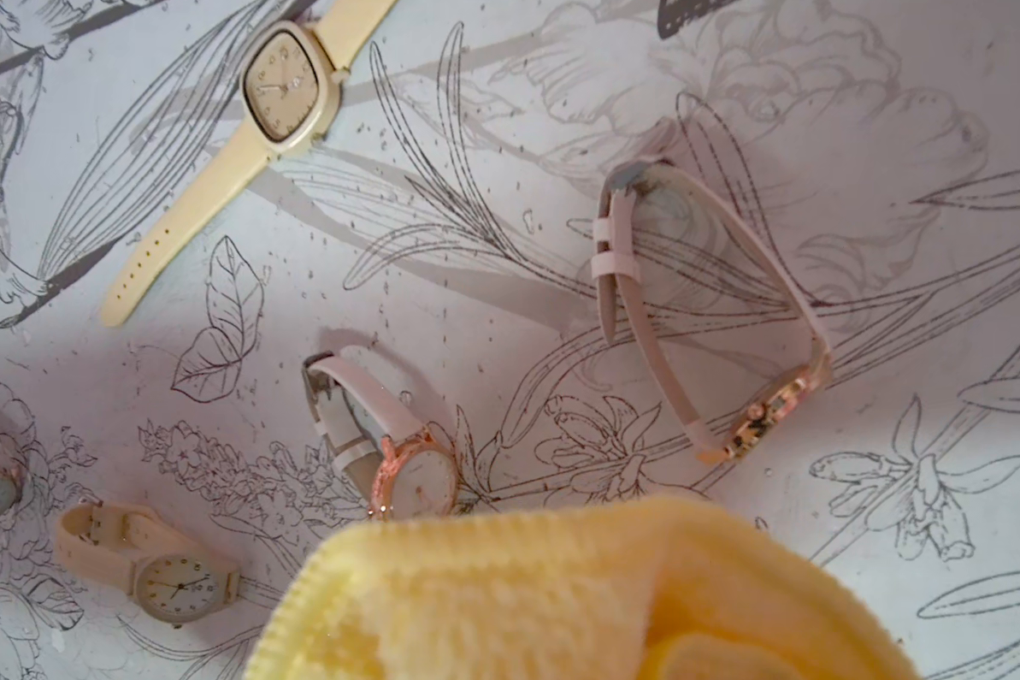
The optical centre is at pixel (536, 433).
[request] Estimate the offset from the camera to the cream watch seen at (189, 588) in millimeters, expressed along x right, y down, z forward.
[reply] (-136, 62, 231)
